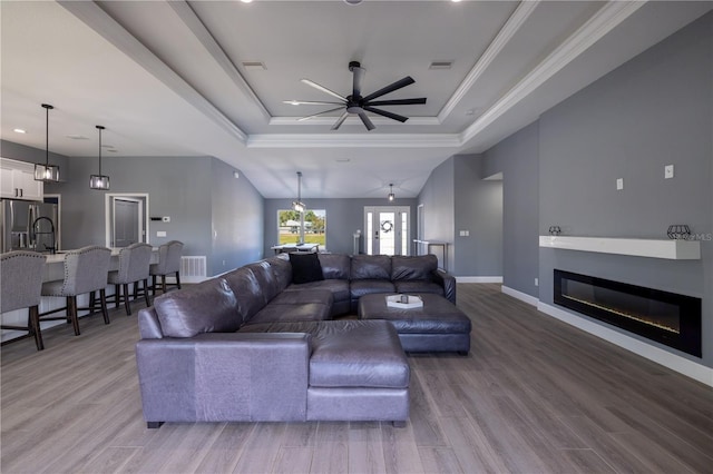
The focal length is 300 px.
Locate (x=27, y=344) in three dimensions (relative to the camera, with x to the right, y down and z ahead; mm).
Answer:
(-3560, 1163, 3232)

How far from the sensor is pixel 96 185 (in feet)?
15.5

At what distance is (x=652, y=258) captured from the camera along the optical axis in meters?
2.86

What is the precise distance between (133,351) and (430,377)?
3.01 m

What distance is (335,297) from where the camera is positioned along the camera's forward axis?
158 inches

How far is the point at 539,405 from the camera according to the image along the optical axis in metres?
2.09

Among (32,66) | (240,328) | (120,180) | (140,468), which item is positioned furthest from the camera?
(120,180)

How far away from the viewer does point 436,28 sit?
9.82 ft

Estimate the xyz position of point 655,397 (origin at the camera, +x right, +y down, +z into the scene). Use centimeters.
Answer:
(221, 119, 221)

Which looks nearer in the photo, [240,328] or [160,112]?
[240,328]

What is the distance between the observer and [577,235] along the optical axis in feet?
12.5

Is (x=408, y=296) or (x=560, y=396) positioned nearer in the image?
(x=560, y=396)

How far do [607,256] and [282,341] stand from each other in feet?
12.0

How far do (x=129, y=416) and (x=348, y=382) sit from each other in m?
1.51

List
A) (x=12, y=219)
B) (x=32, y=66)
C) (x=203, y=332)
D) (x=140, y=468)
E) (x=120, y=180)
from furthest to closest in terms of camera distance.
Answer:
(x=120, y=180) → (x=12, y=219) → (x=32, y=66) → (x=203, y=332) → (x=140, y=468)

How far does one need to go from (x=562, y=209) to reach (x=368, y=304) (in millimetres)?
3024

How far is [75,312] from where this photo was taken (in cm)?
349

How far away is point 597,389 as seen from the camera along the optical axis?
2305mm

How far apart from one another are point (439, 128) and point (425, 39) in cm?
268

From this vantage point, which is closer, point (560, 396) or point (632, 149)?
point (560, 396)

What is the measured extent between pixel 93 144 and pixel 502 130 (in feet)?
25.2

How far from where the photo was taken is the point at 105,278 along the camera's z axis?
3.91m

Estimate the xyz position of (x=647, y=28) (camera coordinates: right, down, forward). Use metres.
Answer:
(2.52, -1.81, 2.58)
